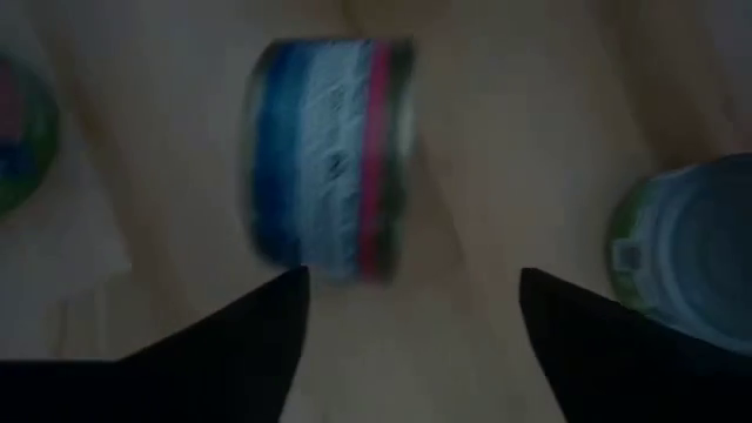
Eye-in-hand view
Need depth of the blue-and-red tin at (329, 159) from the camera. Approximately 94 mm.
Please give the horizontal and the vertical move that line up the jaws with the blue-and-red tin at (329, 159). The offset is 23 mm to the left and 35 mm up.
